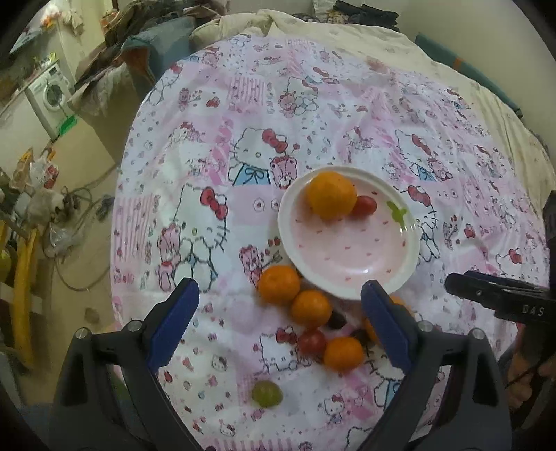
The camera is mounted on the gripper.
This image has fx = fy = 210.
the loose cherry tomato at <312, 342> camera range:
0.194 meters
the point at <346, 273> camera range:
0.253 meters
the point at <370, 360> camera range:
0.196 meters
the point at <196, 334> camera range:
0.189 meters
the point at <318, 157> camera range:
0.338 meters
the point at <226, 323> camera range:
0.204 meters
